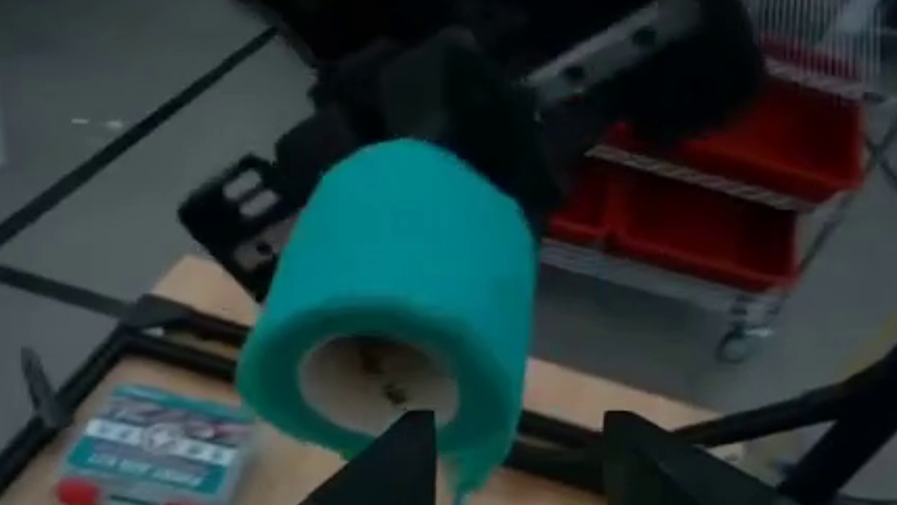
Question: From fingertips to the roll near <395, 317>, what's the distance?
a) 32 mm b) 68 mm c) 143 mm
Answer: a

